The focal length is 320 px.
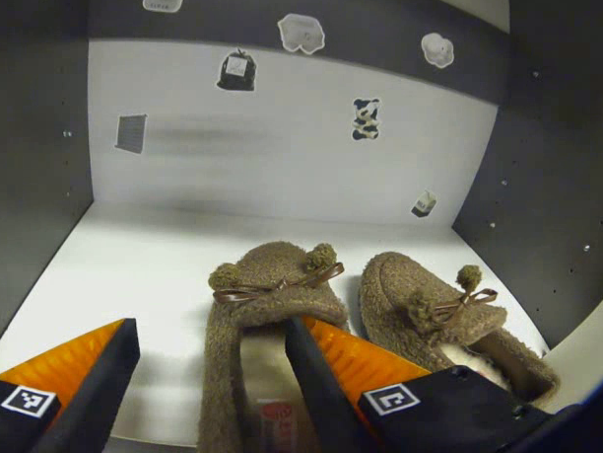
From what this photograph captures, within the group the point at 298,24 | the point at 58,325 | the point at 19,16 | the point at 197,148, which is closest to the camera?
the point at 19,16

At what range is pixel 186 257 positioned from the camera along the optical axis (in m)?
0.295

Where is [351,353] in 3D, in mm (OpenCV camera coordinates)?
(24, 60, 122)

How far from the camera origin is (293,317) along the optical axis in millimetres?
157

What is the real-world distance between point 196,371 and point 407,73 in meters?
0.375

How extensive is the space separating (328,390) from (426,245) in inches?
14.55

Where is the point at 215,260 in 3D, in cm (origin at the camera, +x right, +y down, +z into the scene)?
(-8.4, 3.9, 30.4)

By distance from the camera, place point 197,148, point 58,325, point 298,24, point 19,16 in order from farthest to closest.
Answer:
point 197,148, point 298,24, point 58,325, point 19,16

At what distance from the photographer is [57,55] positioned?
0.523 ft

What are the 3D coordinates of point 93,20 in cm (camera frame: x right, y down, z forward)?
(-18.7, -22.5, 19.0)

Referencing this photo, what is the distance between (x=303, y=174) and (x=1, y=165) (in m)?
0.303

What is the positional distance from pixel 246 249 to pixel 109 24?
30.3 centimetres

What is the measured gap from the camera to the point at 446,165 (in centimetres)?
39.6

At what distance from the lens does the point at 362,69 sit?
0.955 feet

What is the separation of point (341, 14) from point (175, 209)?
1.039ft

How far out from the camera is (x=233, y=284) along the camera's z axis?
0.180m

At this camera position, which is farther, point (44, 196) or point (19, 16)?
point (44, 196)

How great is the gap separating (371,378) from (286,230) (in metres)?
0.290

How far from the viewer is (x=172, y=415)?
6.14 inches

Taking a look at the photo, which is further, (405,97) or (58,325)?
(405,97)

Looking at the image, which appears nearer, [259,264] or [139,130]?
[259,264]

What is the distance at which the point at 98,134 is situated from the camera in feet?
0.898

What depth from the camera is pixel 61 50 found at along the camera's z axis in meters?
0.162
